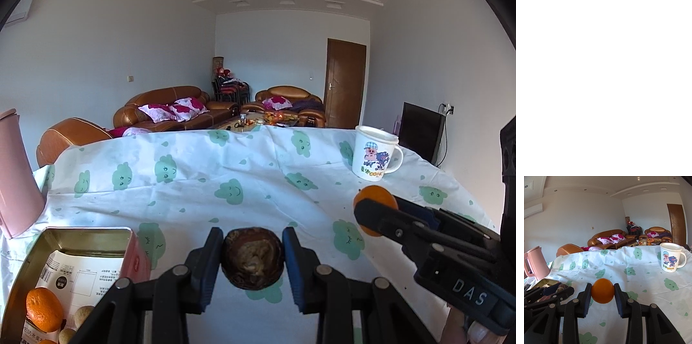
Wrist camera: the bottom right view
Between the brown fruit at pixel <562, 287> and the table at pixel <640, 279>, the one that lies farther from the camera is the table.
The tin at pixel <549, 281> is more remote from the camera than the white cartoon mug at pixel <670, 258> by 5.7 centimetres.
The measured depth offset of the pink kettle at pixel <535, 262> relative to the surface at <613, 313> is 20.1 centimetres.
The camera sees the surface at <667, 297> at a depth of 14.9 centimetres.
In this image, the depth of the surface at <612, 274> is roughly 30.1 centimetres.
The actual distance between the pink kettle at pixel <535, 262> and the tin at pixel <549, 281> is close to 23.9 centimetres.
